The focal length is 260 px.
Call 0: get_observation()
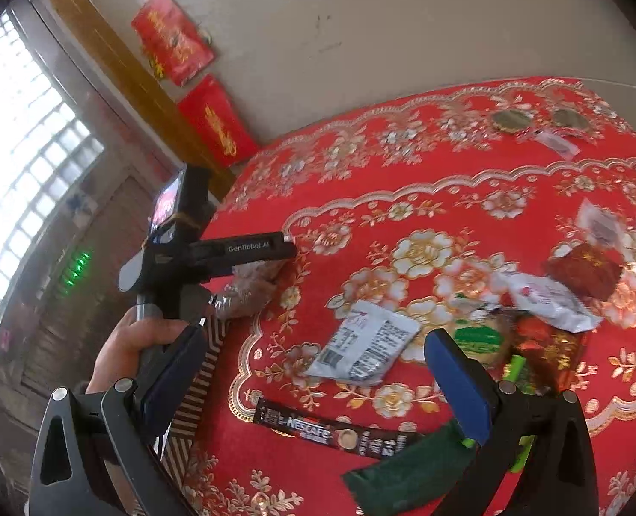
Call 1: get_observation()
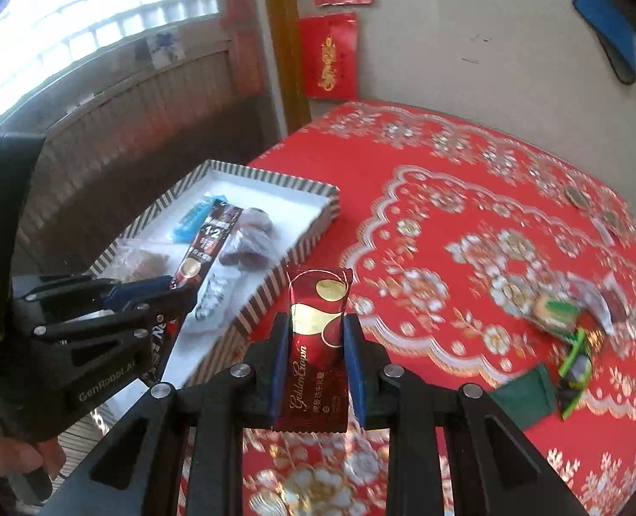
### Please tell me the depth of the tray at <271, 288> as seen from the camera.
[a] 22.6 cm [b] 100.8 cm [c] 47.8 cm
[a] 22.6 cm

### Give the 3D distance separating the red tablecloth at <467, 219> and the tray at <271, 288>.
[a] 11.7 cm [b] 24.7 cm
[b] 24.7 cm

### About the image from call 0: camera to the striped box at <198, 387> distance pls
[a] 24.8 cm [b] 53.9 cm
[a] 24.8 cm

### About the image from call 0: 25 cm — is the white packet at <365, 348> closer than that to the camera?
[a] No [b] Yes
[b] Yes

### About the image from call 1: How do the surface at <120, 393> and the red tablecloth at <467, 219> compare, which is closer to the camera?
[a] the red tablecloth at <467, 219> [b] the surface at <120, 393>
[b] the surface at <120, 393>

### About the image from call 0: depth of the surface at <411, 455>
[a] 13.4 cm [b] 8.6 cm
[a] 13.4 cm

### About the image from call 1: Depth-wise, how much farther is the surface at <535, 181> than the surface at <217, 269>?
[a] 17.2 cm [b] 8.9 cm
[b] 8.9 cm

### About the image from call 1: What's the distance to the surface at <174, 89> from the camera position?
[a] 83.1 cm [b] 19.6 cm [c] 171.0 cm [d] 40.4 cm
[d] 40.4 cm

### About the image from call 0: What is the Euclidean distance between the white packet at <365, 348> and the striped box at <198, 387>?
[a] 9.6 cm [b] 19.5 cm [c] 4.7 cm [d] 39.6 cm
[b] 19.5 cm

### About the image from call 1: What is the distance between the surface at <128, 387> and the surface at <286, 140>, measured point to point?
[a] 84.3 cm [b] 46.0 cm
[b] 46.0 cm

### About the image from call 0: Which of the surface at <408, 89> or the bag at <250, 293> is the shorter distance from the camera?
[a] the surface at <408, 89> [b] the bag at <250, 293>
[b] the bag at <250, 293>

